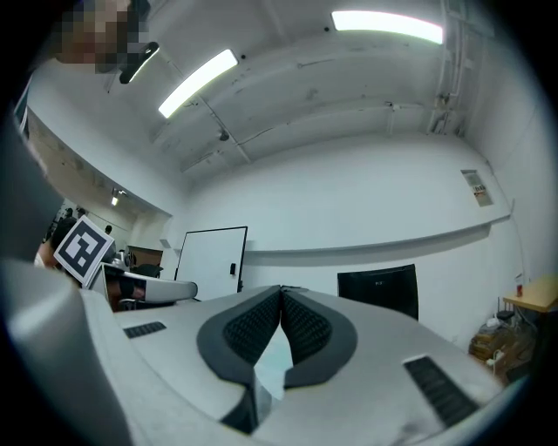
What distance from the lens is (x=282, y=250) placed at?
4.231ft

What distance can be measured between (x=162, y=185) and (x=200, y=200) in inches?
36.76

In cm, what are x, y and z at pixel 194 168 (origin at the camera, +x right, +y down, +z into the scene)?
(-177.6, -112.6, 236.1)

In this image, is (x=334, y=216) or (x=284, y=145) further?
(x=284, y=145)

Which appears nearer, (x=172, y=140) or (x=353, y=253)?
(x=353, y=253)

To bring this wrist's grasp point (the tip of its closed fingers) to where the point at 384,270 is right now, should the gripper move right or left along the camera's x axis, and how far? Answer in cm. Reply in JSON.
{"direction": "right", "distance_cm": 50.4}

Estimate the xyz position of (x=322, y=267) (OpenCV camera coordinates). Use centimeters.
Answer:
(40.9, 44.2, 120.2)

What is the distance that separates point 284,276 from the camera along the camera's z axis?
4.295 feet

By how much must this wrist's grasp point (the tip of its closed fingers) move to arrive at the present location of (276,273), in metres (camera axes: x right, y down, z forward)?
(-0.026, 0.500, 1.244)

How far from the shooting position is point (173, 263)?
1.98 m

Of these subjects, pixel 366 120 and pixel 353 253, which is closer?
pixel 353 253

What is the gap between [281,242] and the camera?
4.317ft

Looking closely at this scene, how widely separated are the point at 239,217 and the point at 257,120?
1469 mm

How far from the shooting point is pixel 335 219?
1.19 metres

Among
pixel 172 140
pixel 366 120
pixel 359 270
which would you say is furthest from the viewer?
pixel 172 140

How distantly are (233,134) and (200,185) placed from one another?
53.18 inches

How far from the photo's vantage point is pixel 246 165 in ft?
7.06

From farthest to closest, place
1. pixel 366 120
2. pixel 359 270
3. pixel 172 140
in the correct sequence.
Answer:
pixel 172 140
pixel 366 120
pixel 359 270

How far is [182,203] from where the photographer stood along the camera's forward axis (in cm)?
249.5

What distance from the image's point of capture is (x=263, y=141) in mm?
1813

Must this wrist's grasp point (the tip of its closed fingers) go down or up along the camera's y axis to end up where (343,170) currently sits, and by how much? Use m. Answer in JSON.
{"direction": "up", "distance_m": 0.654}

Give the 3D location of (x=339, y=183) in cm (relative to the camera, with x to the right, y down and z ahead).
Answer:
(65.1, -42.5, 133.1)

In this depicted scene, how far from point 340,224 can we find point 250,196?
120.5 centimetres

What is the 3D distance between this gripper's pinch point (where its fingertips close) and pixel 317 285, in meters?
1.23

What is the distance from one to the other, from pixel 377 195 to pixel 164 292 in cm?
152.5

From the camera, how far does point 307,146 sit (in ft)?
5.79

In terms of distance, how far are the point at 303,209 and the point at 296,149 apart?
1.07 m
